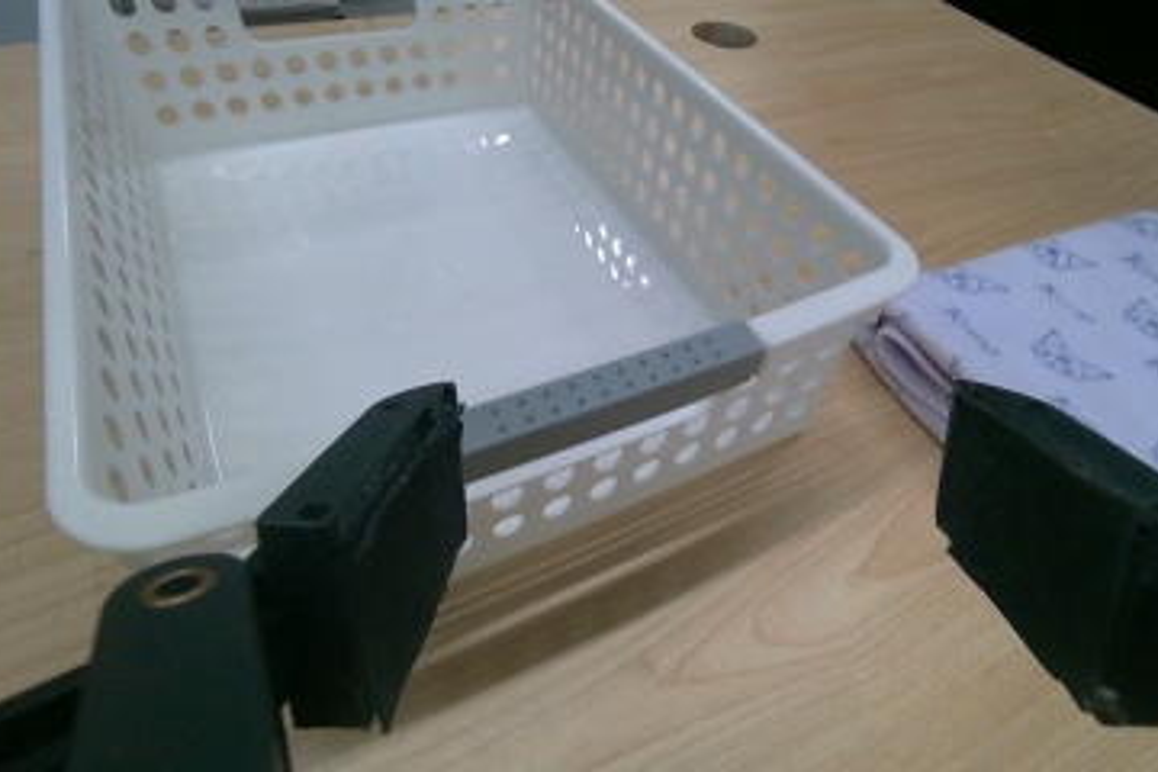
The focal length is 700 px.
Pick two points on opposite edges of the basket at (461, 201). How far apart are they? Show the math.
Physical size ~ 21.3 cm
Opposite edges: (46, 286), (908, 286)
Size in pixels = 908 - 46 = 862 px
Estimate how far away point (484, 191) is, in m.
0.340
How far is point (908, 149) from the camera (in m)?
0.420
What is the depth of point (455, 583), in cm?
20.7
